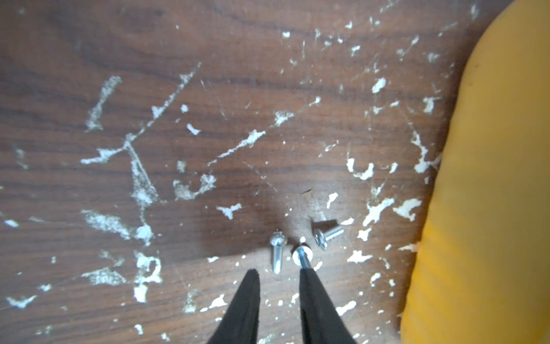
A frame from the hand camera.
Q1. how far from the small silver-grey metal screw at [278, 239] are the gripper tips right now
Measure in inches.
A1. 0.7 in.

